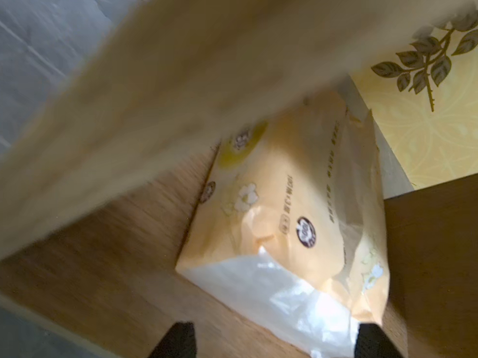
Operator: how should the end effector move to reach the tan tissue pack, relative to itself
Report lengths in centimeters. Tell me briefly.
Robot: Looks like 0.4 centimetres to the right, 0.6 centimetres up and 2.9 centimetres forward.
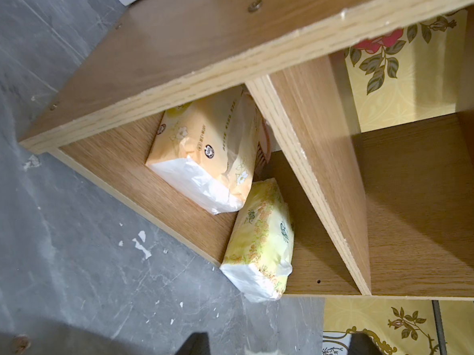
Operator: how should the end effector move to reach the tan tissue pack located at (204, 146), relative to itself
Report lengths in centimeters. Tell me briefly.
Robot: Looks like 6.0 centimetres to the left, 1.9 centimetres up and 16.0 centimetres forward.
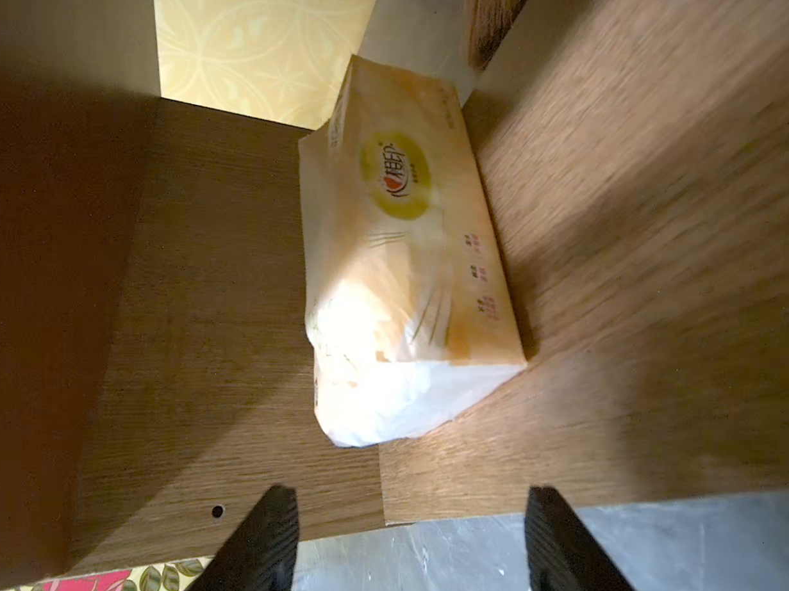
Operator: how should the end effector move to reach the tan tissue pack, relative to itself
Report lengths in centimeters. Tell me briefly.
Robot: Looks like 0.1 centimetres to the right, 1.7 centimetres up and 4.5 centimetres forward.
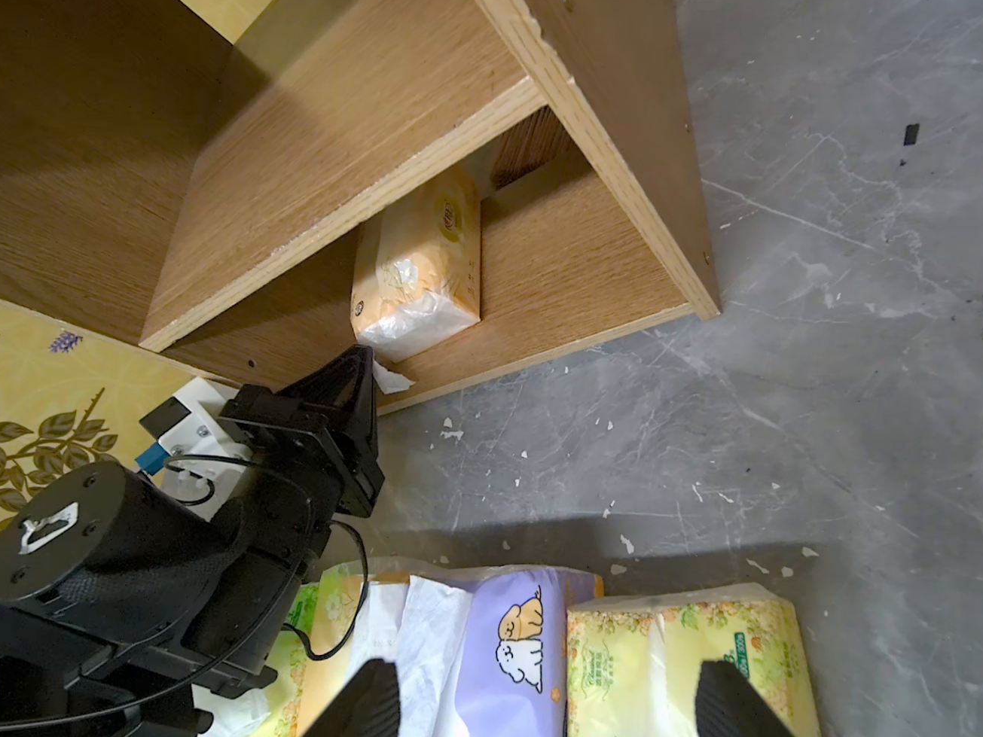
Operator: how should the end effector move to reach the tan tissue pack located at (419, 248), relative to itself
Report lengths in centimeters. Tell me briefly.
Robot: Looks like 8.2 centimetres to the left, 1.9 centimetres up and 28.2 centimetres forward.
